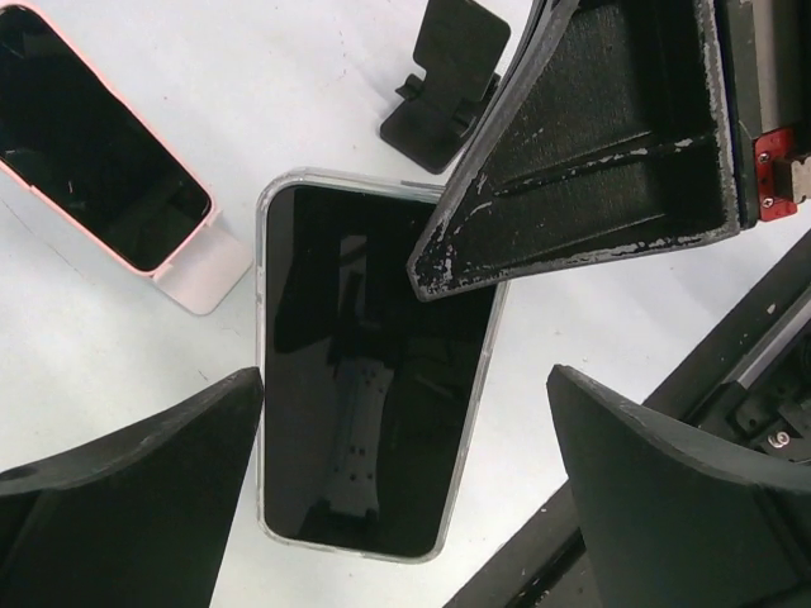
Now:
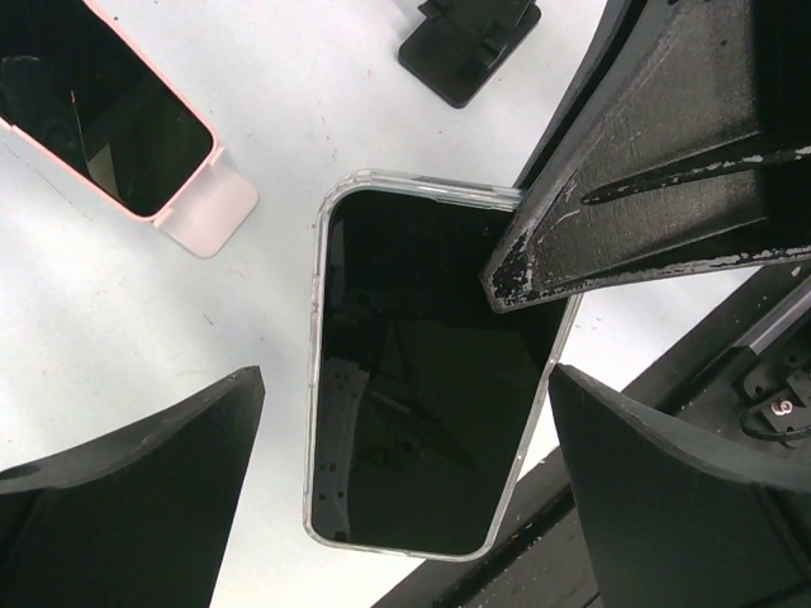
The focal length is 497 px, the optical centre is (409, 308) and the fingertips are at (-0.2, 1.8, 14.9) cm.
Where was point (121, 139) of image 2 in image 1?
[128, 200]
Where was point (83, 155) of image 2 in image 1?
[92, 213]
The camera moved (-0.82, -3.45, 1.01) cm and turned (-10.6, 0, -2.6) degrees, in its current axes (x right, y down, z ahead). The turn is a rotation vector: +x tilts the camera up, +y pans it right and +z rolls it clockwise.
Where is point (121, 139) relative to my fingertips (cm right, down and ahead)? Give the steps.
In image 1: (128, 200)
Lens distortion: small
With the camera's turn undone = (128, 200) rotated by (10.6, 0, 2.6) degrees = (118, 85)
Shift in y = 85 - 139 = -54 px
Pixels from centre = 85 - 308 = -223 px
Depth = (focal length · move down - pixels from centre · move ahead) / shift = (497 · (-3.45) - (-223) · 1.01) / (-54) = (-1714.65 - (-225.23)) / (-54) = -1489.42 / (-54) = 27.6 cm
Right of the camera ≈ -16.2 cm
Down from the camera ≈ -9.5 cm
From the fingertips = (right, down, depth) - fingertips = (-16.2, -9.5, 27.6) - (-0.2, 1.8, 14.9) = (-16.0, -11.3, 12.7) cm
Between the fingers? no
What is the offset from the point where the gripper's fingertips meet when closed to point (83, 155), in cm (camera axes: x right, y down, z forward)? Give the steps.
In image 1: (92, 213)
Lens distortion: small
With the camera's turn undone = (92, 213) rotated by (10.6, 0, 2.6) degrees = (81, 97)
Shift in y = 97 - 155 = -58 px
Pixels from centre = 97 - 308 = -211 px
Depth = (focal length · move down - pixels from centre · move ahead) / shift = (497 · (-3.45) - (-211) · 1.01) / (-58) = (-1714.65 - (-213.11)) / (-58) = -1501.54 / (-58) = 25.9 cm
Right of the camera ≈ -17.3 cm
Down from the camera ≈ -8.1 cm
From the fingertips = (right, down, depth) - fingertips = (-17.3, -8.1, 25.9) - (-0.2, 1.8, 14.9) = (-17.1, -9.9, 11.0) cm
Between the fingers? no
